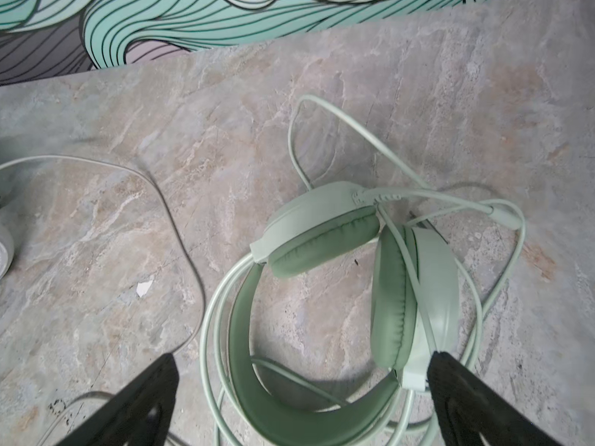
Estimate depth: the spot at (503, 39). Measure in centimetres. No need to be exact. 30
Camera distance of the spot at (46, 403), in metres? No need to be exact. 0.28
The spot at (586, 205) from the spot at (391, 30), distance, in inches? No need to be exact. 11
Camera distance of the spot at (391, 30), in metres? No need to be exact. 0.33
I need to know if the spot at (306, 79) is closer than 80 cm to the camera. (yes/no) yes
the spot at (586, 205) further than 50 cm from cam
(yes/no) no
